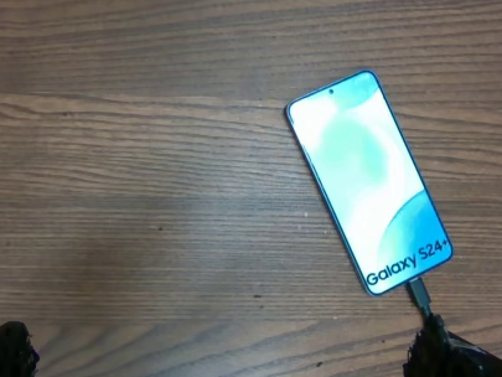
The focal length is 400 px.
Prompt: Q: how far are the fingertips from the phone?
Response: around 0.234 metres

